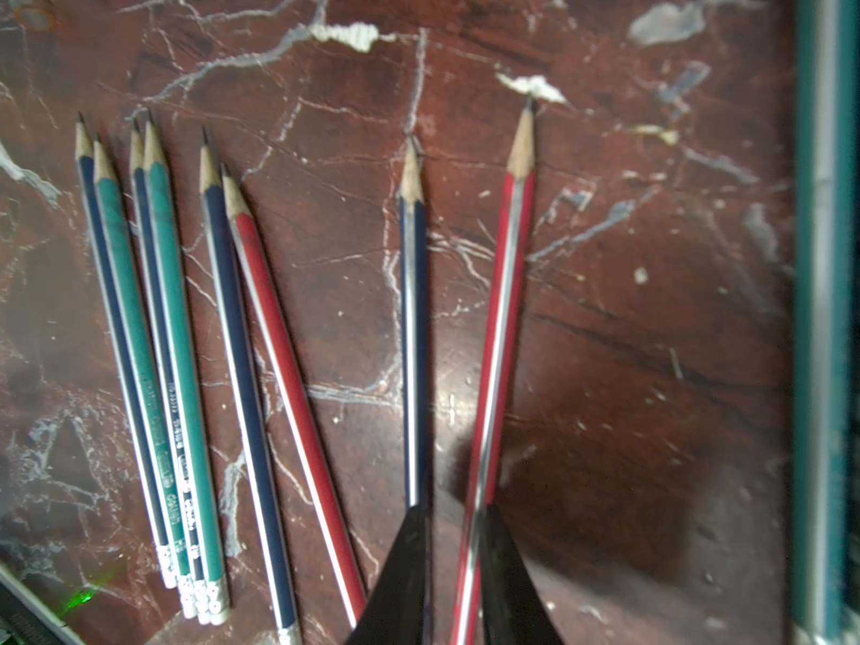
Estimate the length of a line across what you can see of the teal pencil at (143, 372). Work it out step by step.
Physical size ≈ 16.6 cm
Endpoints: (97, 139), (183, 575)
Size in pixels = √((183 − 97)² + (575 − 139)²) = 444 px
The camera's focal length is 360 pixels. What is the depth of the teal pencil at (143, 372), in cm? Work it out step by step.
Distance = focal length × physical size / size in pixels = 360 × 16.6 / 444 = 13.5 cm
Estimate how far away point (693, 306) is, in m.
0.08
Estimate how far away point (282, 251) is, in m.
0.12
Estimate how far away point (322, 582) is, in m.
0.13
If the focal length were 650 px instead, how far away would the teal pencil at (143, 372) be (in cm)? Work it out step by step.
Distance = focal length × physical size / size in pixels = 650 × 16.6 / 444 = 24.3 cm
